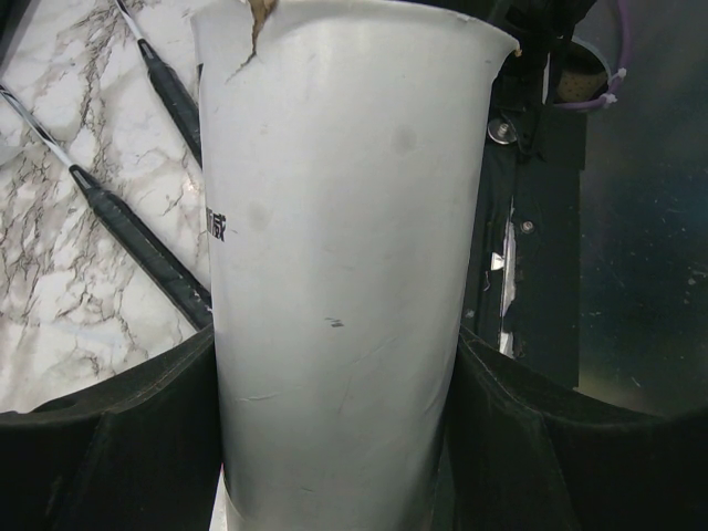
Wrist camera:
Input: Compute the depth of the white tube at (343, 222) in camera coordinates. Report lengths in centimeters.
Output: Maybe 7.6 cm.
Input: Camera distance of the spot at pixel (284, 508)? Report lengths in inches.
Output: 3.8 in or so.
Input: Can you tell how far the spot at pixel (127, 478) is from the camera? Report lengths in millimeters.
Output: Somewhere near 72 mm.
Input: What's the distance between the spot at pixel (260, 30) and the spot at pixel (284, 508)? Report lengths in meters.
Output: Around 0.095 m.
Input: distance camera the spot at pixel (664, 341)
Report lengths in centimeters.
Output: 34.3 cm.
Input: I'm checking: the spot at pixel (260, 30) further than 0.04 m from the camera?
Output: Yes.
